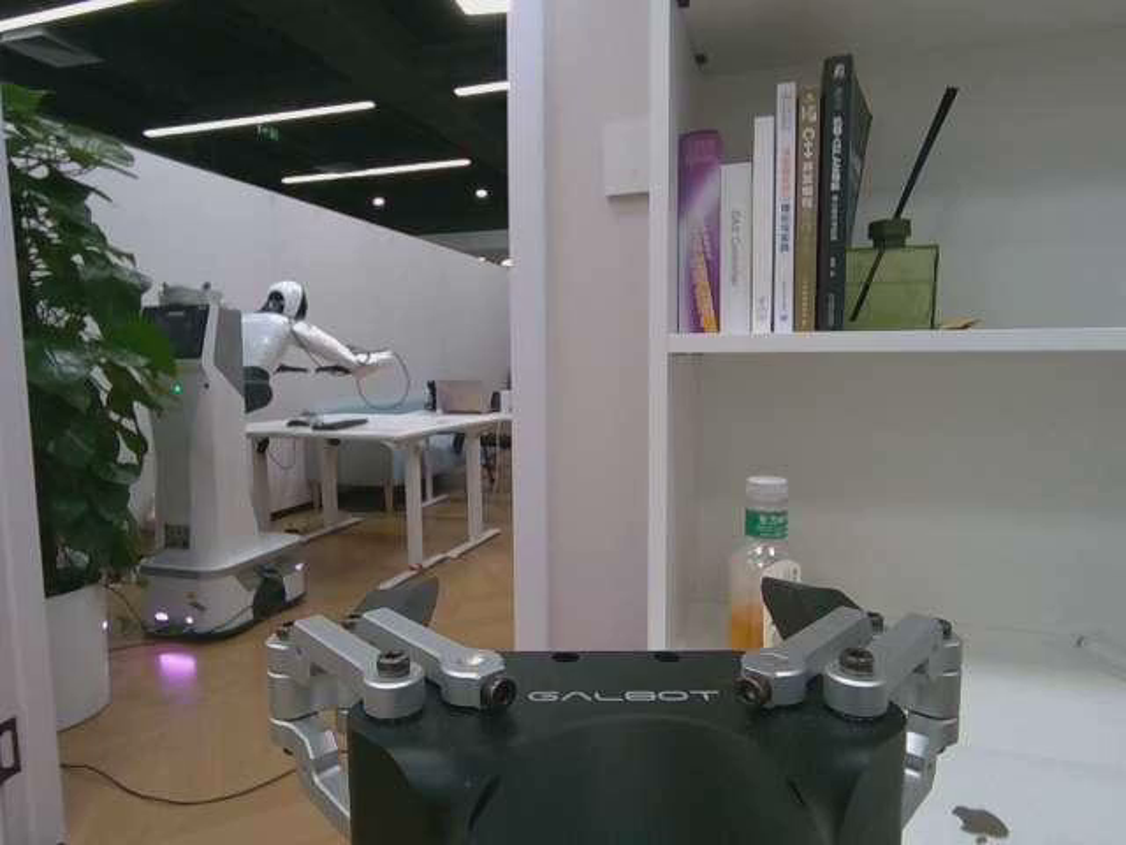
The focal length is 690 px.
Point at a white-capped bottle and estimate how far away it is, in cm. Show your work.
Position in the image: (760, 558)
Edges: (731, 563), (796, 563)
Apparent size = 796 - 731 = 65 px
Real size ≈ 6.2 cm
Distance = focal length × real size / apparent size = 690 × 6.2 / 65 = 65.8 cm
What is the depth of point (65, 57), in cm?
553.8
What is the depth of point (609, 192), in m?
0.91
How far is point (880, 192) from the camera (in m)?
0.80
